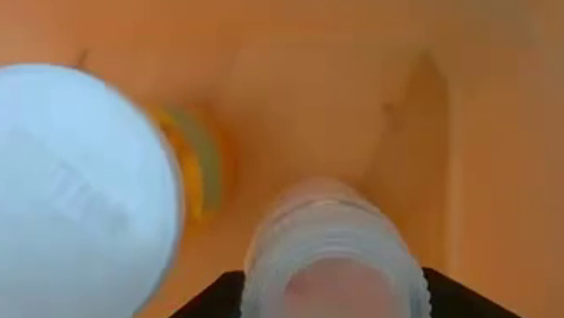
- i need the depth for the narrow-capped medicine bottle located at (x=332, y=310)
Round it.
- Around 0.09 m
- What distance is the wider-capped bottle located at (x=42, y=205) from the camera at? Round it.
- Around 0.08 m
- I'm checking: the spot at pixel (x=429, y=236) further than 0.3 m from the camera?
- No
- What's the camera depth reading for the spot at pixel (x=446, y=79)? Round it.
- Around 0.15 m
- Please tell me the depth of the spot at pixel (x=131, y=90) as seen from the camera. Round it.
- Around 0.15 m
